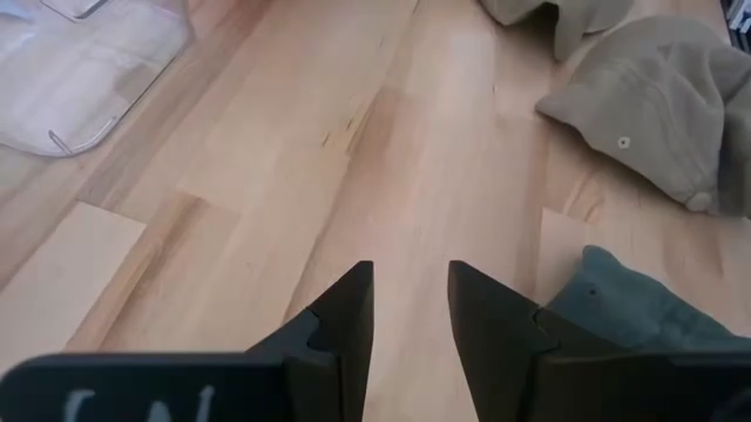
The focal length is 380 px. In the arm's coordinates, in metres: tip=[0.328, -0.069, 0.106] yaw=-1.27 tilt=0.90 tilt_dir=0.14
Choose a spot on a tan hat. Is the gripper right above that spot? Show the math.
Tan hat: pixel (653, 101)
Going straight down, the gripper lands at: (357, 356)
Offset right in the image: about 0.204 m
Offset up in the image: about 0.173 m
Image right, in the arm's axes = (cos(yaw), sin(yaw)) = (cos(-1.27), sin(-1.27)) = (0.296, -0.955)
Image up, in the arm's axes = (-sin(yaw), cos(yaw)) = (0.955, 0.296)
Move = offset right * image right + offset up * image up = 0.204 * (0.296, -0.955) + 0.173 * (0.955, 0.296) = (0.226, -0.144) m
New position = tip + move = (0.328, -0.069) + (0.226, -0.144) = (0.554, -0.213) m
Length of the move = sqrt(0.226^2 + (-0.144)^2) = 0.268 m
Lined up (within 0.02 m)? 0.268 >= 0.02, so no
